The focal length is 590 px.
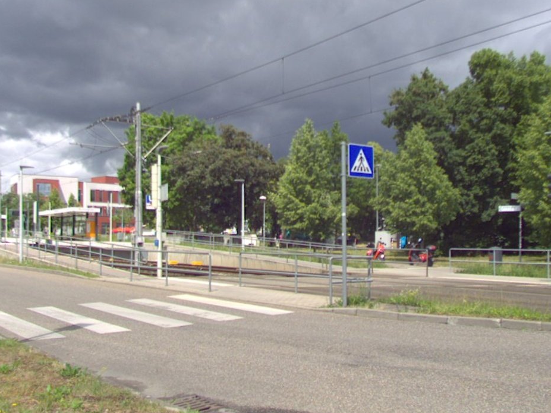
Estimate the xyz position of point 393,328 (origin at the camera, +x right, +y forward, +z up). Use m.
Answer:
(1.75, 8.81, -1.77)

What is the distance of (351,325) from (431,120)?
97.6ft

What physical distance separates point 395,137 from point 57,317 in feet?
120

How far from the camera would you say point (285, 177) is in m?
45.5

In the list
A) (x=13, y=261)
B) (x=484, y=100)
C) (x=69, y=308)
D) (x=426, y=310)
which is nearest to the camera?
(x=426, y=310)

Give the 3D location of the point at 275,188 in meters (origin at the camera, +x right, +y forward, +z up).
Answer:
(-0.03, 47.80, 1.37)

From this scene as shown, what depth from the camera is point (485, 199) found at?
36.9 m

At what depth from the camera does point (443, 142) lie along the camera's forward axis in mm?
36360

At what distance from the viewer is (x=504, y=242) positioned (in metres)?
39.3

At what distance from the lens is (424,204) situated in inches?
1250

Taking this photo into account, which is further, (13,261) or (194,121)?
(194,121)

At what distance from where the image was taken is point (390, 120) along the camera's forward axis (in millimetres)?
39301

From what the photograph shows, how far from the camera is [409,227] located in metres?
31.7

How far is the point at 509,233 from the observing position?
4116 centimetres

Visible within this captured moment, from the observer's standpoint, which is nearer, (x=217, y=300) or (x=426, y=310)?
(x=426, y=310)

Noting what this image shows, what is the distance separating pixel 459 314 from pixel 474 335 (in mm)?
1246

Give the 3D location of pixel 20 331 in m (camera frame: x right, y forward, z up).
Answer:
(-3.99, 9.08, -1.90)

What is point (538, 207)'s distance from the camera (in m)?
26.1

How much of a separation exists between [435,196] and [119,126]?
19.2m

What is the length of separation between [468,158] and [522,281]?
19008mm

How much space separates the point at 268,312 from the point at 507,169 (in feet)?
98.3

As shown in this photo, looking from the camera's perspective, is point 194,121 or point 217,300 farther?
point 194,121

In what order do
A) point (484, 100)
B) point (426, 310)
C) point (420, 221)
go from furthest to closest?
point (484, 100)
point (420, 221)
point (426, 310)
